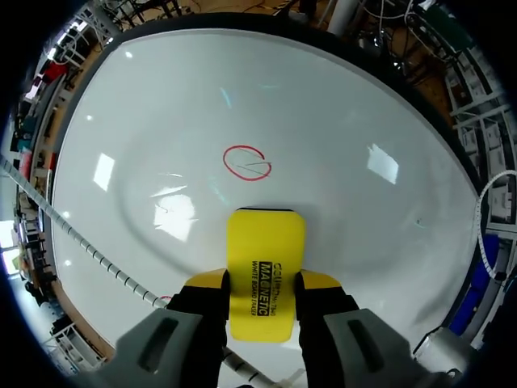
[request] Give me the range from the camera to the yellow eraser. A rough figure will do. Answer in a sentence.
[reply] It's about 107 millimeters away.
[request] Can you estimate how wide the red circle actually is? A rough figure will do. Tell me briefly.
[reply] Best guess: 35 millimeters.
[request] how far between the yellow eraser at column 265, row 275 and the red circle at column 246, row 162
A rough figure will do. Answer in a sentence.
[reply] The distance is about 84 millimeters.
